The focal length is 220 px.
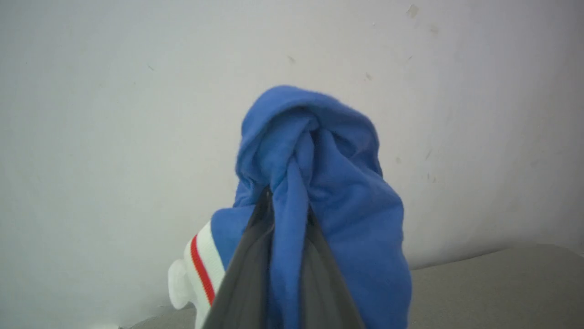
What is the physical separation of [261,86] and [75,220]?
0.460 m

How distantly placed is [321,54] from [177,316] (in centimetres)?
55.8

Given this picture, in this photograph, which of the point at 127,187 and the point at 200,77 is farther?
the point at 127,187

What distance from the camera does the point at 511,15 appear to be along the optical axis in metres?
0.346

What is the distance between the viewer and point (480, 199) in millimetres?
476

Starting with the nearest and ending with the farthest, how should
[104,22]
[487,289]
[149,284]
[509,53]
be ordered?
1. [104,22]
2. [509,53]
3. [487,289]
4. [149,284]

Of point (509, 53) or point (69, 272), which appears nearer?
point (509, 53)

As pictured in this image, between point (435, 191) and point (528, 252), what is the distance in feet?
1.304

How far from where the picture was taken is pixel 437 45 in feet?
1.059

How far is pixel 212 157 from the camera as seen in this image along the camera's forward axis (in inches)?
15.26

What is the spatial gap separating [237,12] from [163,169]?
0.913 feet

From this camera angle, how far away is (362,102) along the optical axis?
35.7 cm

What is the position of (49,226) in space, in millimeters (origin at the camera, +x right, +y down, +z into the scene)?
(-493, 138, 434)

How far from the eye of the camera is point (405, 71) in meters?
0.339

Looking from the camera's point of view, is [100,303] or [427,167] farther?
[100,303]

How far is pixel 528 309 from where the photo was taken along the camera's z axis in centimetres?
43.4

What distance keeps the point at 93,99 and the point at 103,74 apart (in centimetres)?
4.5

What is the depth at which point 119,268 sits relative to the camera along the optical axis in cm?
51.1

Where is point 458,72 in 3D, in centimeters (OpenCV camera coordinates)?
(26.0, -13.3, 34.5)

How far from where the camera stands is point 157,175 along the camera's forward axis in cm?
39.7

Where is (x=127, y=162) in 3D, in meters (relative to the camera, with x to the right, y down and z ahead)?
(-0.279, 0.008, 0.380)

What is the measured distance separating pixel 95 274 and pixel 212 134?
1.598 feet

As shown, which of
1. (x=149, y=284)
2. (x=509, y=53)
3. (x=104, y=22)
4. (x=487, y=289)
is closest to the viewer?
(x=104, y=22)
